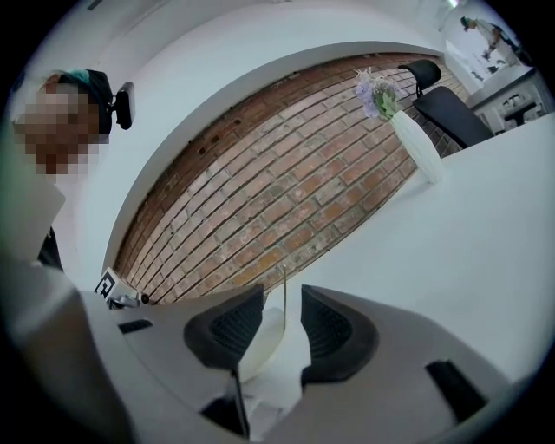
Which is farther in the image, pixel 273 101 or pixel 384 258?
pixel 273 101

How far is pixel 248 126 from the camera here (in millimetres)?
467

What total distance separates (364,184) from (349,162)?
98 millimetres

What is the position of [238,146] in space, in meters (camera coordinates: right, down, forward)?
(-0.165, -0.300, 0.472)

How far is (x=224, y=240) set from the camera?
0.48 metres

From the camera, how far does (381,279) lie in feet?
0.58

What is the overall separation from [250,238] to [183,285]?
0.43 m

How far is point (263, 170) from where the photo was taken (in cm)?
46.1

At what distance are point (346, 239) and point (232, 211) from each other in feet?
1.36

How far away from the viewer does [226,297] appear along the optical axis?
7.4cm

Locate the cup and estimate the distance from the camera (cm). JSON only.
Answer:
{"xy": [264, 342], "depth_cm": 21.7}

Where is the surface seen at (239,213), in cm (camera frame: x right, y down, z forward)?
(-14.5, -2.6, 47.0)

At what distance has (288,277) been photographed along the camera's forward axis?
0.45 meters

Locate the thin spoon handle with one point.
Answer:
(284, 290)

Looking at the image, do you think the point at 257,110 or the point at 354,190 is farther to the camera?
the point at 257,110

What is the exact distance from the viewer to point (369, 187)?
41.9cm

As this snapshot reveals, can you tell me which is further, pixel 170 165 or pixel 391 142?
pixel 170 165

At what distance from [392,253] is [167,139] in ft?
2.52

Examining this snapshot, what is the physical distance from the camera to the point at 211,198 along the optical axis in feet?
1.59
